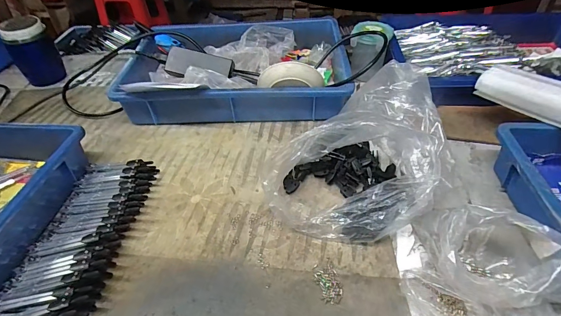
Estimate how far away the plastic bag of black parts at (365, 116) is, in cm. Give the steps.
Opposite edges: (270, 208), (429, 83)
Actual size ≈ 28.8 cm
Size in pixels = √((429 - 270)² + (208 - 83)²) = 202 px
Focal length ≈ 330 px
Distance = focal length · actual size / size in pixels = 330 · 28.8 / 202 = 47.0 cm
